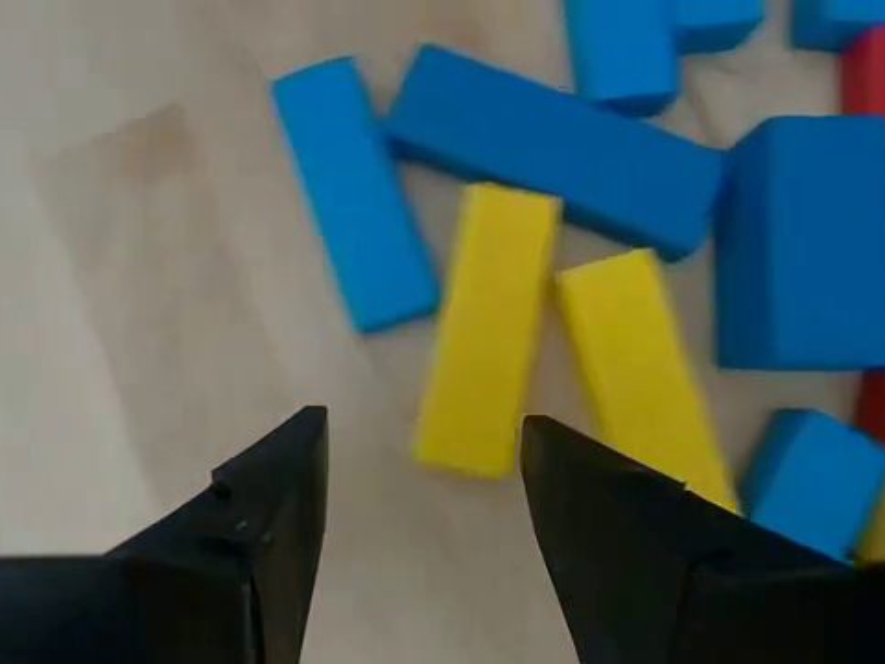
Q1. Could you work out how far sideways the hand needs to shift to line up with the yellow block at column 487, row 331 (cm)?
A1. 1.6 centimetres to the right.

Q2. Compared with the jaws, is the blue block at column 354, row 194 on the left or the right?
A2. Left.

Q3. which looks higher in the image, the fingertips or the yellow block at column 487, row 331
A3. The yellow block at column 487, row 331.

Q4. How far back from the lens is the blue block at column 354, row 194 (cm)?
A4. 15.9 centimetres.

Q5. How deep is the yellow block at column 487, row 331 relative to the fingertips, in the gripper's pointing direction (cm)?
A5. 4.8 centimetres.

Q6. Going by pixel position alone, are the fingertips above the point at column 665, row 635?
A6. Yes.

